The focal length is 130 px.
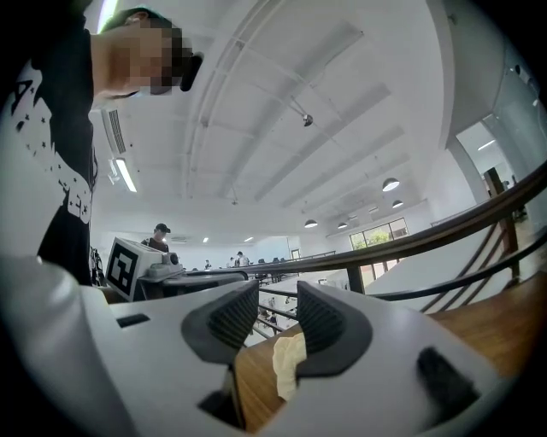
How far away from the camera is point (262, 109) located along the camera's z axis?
6.983ft

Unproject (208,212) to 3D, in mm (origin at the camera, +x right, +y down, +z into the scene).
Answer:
(-2572, -241, 4501)

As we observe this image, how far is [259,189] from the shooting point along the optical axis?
16.612 feet

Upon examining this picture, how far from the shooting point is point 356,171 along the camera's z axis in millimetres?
4281

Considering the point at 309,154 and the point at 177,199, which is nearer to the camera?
the point at 309,154

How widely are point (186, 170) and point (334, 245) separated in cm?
687.0

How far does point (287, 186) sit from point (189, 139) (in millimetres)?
3729

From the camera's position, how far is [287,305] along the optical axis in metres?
5.286

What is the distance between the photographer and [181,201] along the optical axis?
3.971 metres

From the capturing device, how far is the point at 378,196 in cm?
544.2

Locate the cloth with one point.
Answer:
[289,358]

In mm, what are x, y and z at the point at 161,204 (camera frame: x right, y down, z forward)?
(-3933, -481, 3511)

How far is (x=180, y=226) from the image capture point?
12.637 ft

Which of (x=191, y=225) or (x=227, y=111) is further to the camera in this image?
(x=191, y=225)

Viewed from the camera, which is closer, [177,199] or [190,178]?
[190,178]

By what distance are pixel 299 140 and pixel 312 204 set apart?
12.038ft

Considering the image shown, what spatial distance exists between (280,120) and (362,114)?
2071 mm

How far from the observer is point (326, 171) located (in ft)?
14.552
